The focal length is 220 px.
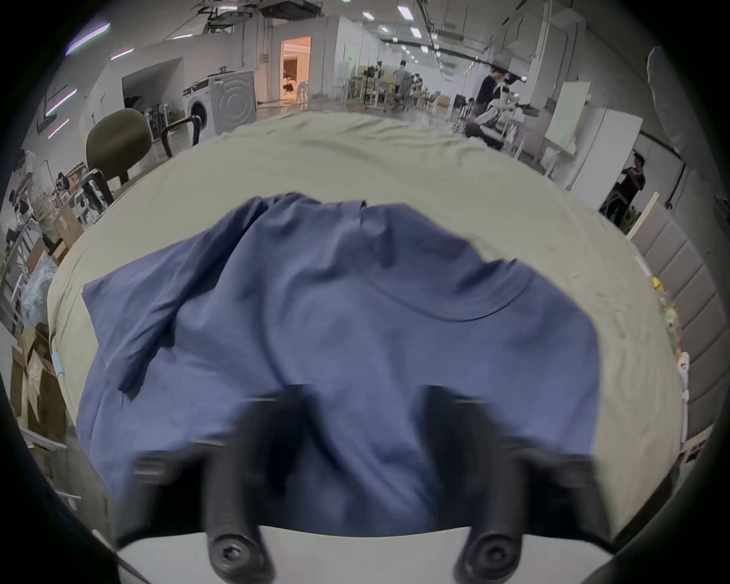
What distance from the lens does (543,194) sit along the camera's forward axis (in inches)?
15.33

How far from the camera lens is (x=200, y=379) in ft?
0.386

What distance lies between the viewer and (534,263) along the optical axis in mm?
195

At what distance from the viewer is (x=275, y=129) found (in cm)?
42.6

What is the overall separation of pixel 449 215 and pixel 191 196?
1.104 feet

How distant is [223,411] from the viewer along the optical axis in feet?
0.347

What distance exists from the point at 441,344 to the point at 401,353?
0.032 m

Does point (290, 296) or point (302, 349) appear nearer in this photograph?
point (302, 349)

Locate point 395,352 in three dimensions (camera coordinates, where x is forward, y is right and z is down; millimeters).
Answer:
(142, 20, 40)

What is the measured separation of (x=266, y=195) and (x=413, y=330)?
0.209 m

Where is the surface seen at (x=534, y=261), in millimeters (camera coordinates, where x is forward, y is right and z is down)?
(197, 194, -37)

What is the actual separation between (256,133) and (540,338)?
2.234 ft

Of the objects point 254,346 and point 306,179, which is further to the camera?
point 306,179

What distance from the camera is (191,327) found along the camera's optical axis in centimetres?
13.3

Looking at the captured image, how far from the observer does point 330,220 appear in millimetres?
196

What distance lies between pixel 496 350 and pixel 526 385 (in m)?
0.041

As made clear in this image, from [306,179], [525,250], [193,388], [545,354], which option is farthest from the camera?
[306,179]

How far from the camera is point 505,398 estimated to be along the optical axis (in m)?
0.128

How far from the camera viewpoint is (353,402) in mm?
121

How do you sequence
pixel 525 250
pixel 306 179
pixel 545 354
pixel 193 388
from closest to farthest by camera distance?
1. pixel 193 388
2. pixel 545 354
3. pixel 525 250
4. pixel 306 179

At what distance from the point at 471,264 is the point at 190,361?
247mm

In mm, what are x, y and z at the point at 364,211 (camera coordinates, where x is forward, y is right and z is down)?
(195, -1, -77)

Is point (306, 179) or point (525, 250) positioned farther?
point (306, 179)
